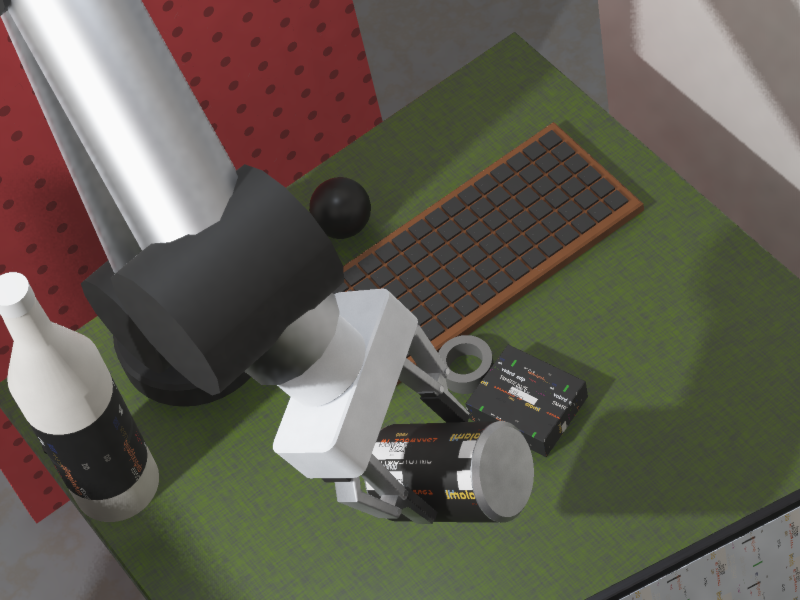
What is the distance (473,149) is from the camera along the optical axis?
1.870 m

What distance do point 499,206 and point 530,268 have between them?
76 millimetres

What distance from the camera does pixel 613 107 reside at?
7.045 ft

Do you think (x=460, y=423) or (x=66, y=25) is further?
(x=460, y=423)

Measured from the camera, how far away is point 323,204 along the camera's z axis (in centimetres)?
179.4

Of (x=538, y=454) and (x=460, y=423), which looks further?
(x=538, y=454)

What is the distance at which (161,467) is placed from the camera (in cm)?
172.4

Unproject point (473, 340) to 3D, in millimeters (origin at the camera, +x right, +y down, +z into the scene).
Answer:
(64, 35, 1726)

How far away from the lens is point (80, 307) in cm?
238.8

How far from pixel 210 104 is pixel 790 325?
0.849 meters

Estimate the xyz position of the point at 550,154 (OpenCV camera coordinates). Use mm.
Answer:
(139, -134, 1831)

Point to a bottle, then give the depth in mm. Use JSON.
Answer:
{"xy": [75, 409], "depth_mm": 1556}

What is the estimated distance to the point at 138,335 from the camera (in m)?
1.672

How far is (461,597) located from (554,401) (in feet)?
0.608

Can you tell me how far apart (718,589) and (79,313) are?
1.167 m

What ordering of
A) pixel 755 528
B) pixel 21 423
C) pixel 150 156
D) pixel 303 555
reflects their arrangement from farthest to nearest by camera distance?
pixel 21 423 → pixel 303 555 → pixel 755 528 → pixel 150 156

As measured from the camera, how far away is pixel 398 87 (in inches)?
115.93

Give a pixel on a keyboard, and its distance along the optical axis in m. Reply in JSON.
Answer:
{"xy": [496, 236], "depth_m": 1.792}

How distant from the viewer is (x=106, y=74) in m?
1.277
